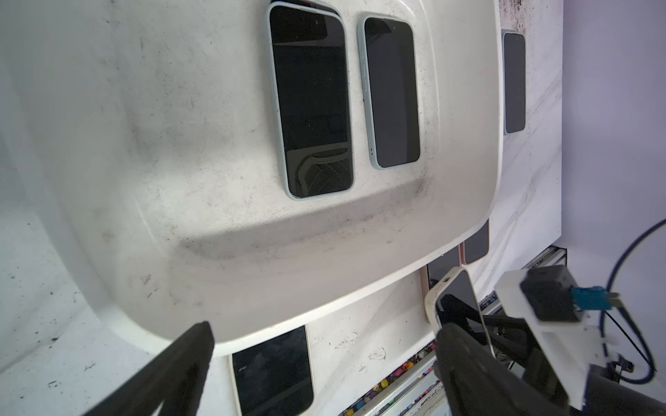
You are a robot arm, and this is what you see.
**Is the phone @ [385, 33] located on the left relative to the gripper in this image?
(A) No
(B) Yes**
A

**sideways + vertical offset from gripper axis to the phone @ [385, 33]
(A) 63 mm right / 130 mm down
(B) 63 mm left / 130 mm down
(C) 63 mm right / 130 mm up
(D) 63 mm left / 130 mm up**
C

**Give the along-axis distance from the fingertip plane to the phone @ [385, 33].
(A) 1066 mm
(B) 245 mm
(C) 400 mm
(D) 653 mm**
B

